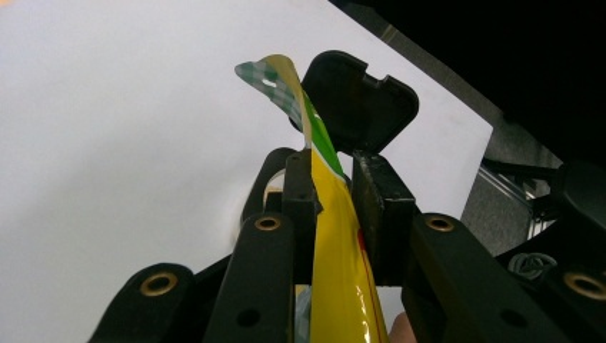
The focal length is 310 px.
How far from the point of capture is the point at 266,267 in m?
0.06

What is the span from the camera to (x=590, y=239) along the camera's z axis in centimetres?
33.4

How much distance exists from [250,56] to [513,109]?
4.192 ft

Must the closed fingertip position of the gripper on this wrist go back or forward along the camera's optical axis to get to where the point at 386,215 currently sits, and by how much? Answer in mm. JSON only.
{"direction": "back", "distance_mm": 34}

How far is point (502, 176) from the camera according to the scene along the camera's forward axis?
133.2cm

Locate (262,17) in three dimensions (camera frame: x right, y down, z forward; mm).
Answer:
(-49, -191, 384)

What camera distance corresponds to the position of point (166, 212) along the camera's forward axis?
0.27m

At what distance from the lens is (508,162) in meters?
1.36

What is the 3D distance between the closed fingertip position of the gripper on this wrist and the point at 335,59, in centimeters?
9.7

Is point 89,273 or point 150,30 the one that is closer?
point 89,273

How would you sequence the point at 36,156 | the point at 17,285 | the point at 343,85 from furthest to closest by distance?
the point at 36,156 → the point at 17,285 → the point at 343,85

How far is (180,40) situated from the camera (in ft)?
1.10

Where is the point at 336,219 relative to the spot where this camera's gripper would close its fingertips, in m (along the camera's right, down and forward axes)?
(0.000, 0.008, -0.020)

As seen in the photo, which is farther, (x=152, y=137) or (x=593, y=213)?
(x=593, y=213)

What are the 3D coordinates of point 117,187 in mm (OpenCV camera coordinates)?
(-156, 15, 262)

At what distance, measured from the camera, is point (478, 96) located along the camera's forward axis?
142.5 centimetres

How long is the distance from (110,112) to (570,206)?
478 millimetres

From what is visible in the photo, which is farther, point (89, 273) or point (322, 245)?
point (89, 273)

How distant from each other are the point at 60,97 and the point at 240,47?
0.18 meters

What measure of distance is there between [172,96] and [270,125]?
10.3cm

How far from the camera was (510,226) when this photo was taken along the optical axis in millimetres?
1249

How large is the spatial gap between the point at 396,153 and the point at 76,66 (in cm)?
34.5

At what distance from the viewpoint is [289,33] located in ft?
1.27

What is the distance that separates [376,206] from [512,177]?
1548 mm

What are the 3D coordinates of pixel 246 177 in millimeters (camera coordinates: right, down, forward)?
(-53, 7, 301)

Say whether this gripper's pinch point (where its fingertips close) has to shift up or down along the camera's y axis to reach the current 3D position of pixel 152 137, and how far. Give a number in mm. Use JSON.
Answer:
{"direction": "up", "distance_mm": 37}

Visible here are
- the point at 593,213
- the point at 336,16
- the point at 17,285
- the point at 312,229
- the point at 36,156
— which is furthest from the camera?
the point at 336,16
